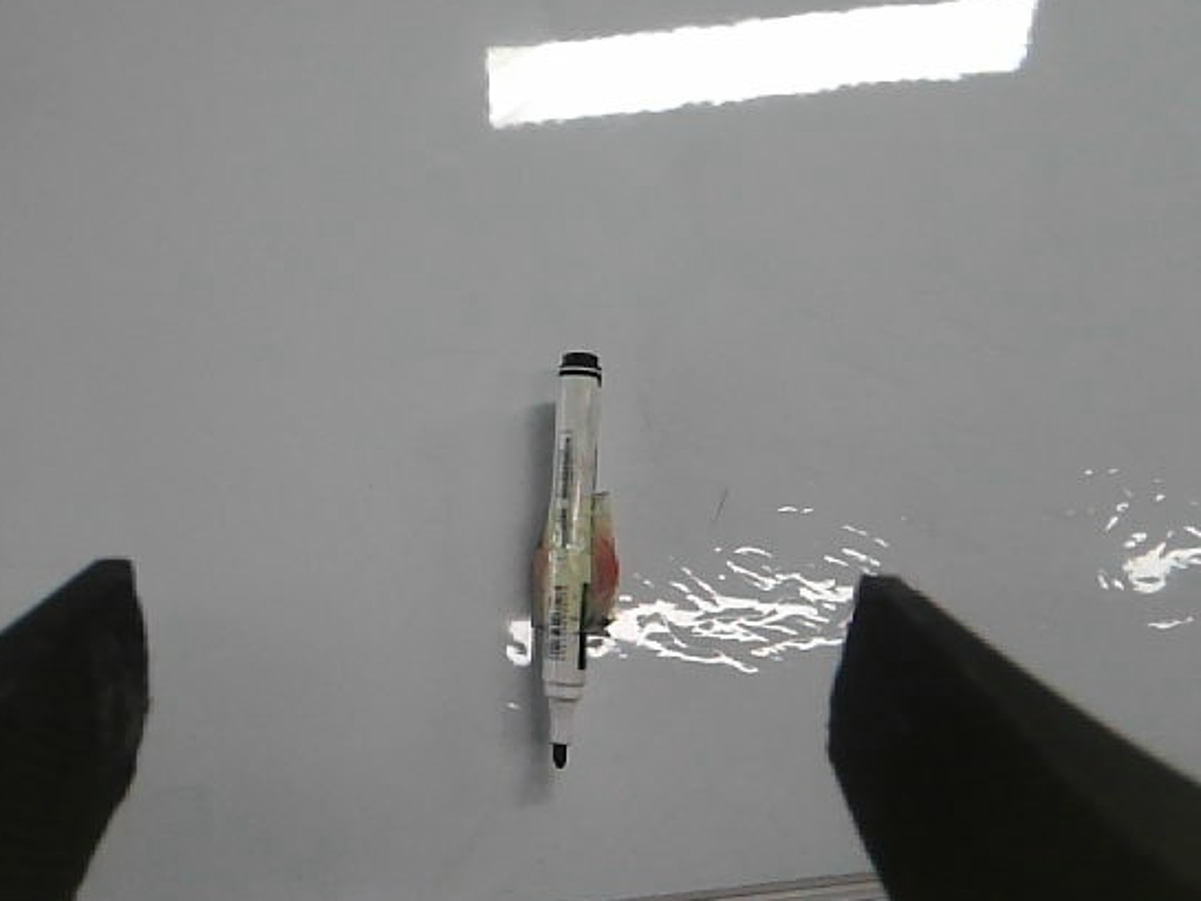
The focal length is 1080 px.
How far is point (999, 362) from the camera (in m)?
0.423
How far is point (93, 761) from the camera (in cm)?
9.5
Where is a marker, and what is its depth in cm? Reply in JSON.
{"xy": [567, 545], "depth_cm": 36.9}
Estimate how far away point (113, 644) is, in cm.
9.9
